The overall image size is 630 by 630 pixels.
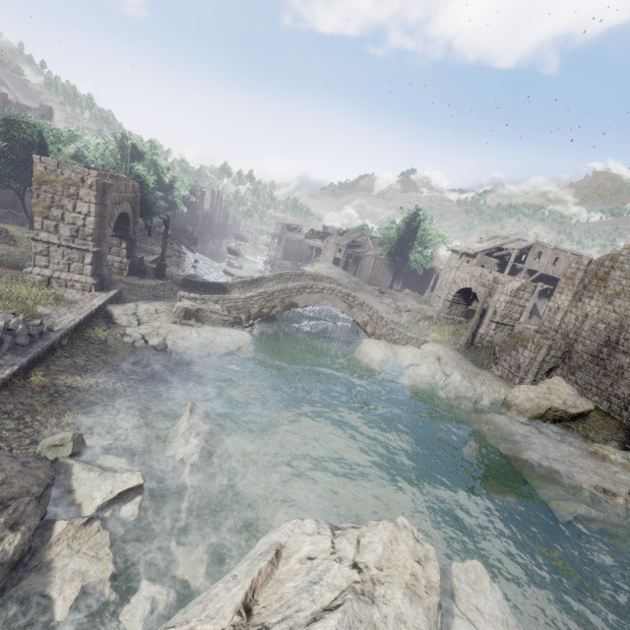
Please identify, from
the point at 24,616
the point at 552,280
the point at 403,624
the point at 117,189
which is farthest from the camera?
the point at 552,280

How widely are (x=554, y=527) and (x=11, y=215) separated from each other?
47.6 meters

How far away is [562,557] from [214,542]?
448 inches

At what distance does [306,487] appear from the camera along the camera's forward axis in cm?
1098

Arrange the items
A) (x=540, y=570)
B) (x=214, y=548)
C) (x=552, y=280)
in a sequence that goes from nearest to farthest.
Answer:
1. (x=214, y=548)
2. (x=540, y=570)
3. (x=552, y=280)

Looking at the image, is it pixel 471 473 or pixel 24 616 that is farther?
pixel 471 473

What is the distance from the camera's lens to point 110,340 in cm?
1345

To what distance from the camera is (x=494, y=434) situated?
16.3 metres

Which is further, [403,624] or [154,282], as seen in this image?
[154,282]

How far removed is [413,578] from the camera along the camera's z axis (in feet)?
17.9

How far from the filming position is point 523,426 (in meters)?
16.8

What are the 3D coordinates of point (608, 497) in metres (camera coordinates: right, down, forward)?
(11.40, 7.08, 12.22)

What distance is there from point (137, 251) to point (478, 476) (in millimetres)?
32440

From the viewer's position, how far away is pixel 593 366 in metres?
19.8

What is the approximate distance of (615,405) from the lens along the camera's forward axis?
18.3 meters

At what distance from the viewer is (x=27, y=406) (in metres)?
8.93

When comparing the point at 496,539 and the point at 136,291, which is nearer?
the point at 496,539

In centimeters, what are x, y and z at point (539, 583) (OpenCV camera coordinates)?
(686, 818, 960)

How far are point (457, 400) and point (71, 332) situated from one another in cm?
2060

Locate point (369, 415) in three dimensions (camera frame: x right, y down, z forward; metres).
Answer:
(2.92, 5.40, 16.86)

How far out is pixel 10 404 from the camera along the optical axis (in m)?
8.71

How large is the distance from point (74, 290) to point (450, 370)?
24.1m

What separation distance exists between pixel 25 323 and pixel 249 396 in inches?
364
